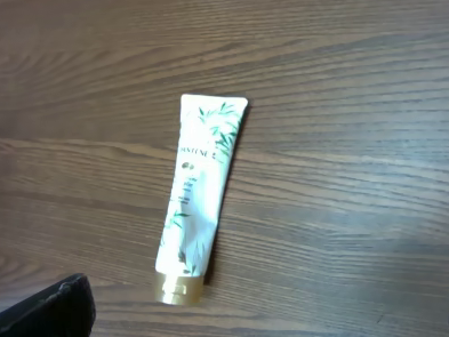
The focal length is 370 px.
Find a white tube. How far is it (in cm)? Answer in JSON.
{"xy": [210, 113], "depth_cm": 38.7}
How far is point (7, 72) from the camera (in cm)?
54.0
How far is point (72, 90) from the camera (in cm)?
49.1
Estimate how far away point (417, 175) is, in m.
0.335
